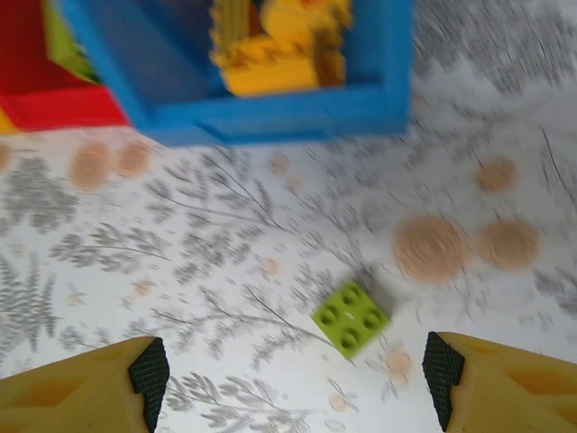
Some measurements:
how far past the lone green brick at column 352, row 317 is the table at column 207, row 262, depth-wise roughly 2.0 in
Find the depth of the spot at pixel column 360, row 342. roughly 7.3 in
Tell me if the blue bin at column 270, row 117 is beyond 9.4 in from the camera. no
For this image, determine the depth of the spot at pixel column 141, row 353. roughly 3.1 in
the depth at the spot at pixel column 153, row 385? roughly 3.4 in
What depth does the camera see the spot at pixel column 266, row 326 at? roughly 8.7 in
